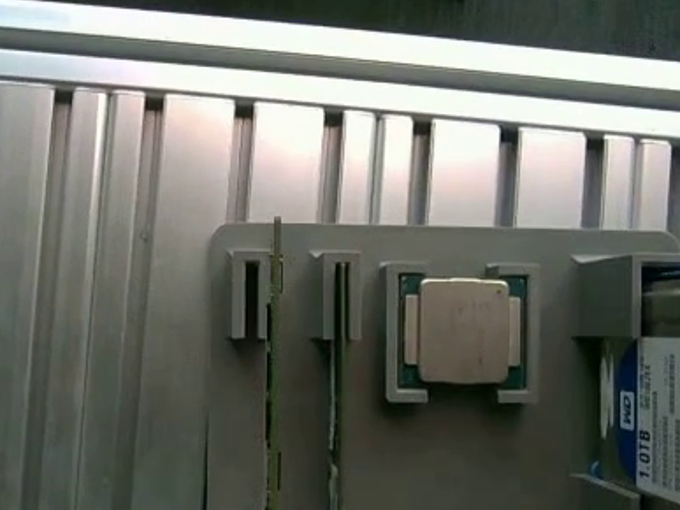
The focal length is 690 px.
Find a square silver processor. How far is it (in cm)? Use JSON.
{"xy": [468, 317], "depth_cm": 28.5}
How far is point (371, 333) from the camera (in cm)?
29.6
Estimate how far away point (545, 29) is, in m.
1.198
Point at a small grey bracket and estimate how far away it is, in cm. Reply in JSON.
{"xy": [248, 262], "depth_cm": 28.0}
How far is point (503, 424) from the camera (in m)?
0.299
